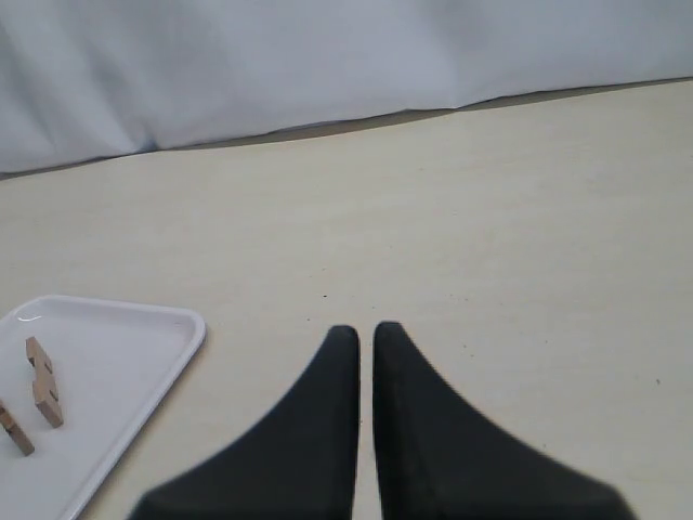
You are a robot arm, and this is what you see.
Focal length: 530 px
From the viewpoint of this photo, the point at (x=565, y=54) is 62 cm away.
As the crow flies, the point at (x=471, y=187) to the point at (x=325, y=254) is 16 cm.
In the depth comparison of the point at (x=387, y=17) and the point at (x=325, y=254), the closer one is the point at (x=325, y=254).
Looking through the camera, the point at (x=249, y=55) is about 62 cm away.
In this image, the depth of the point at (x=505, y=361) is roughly 34 cm.
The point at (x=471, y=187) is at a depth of 52 cm.
